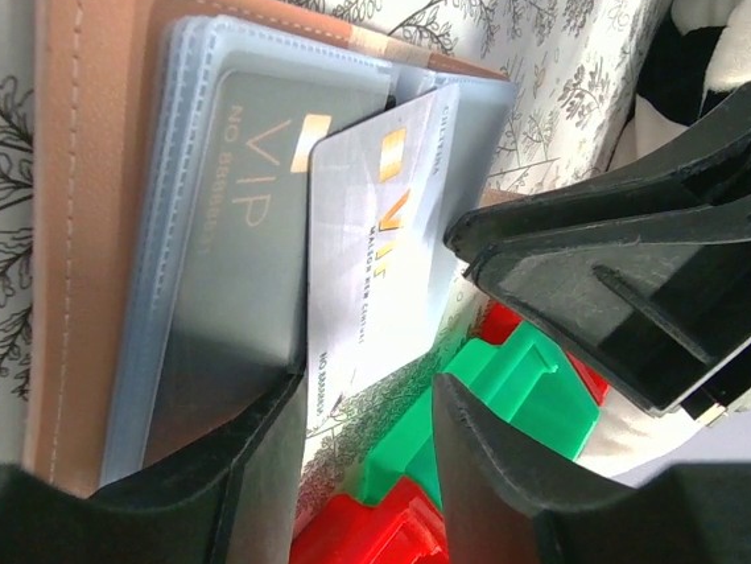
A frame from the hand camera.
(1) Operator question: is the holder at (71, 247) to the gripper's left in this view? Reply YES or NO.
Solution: YES
